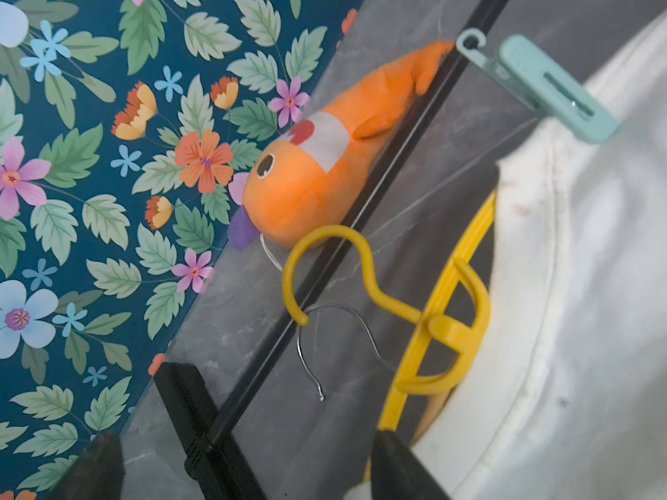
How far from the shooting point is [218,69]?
0.455m

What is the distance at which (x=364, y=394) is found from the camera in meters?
0.354

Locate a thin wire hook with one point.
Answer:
(300,352)

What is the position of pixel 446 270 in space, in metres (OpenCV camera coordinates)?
(0.049, 0.008, 0.205)

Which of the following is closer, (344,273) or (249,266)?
(344,273)

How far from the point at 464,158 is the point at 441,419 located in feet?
0.789

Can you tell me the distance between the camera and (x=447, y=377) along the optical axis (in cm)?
19.3

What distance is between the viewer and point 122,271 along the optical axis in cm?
46.0

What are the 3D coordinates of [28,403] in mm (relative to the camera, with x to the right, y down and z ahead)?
(-355, 169, 436)

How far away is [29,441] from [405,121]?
542 millimetres

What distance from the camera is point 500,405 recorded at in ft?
0.634

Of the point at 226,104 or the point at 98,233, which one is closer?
the point at 98,233

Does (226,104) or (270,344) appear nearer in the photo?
(270,344)

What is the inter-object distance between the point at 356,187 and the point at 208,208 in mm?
218

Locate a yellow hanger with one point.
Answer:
(436, 317)

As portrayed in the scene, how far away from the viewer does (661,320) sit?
0.174 meters

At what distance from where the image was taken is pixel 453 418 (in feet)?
0.643

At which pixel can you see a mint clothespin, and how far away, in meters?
(545, 90), 0.186 meters

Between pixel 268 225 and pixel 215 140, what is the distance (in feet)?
0.579

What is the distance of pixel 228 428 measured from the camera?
1.284 feet
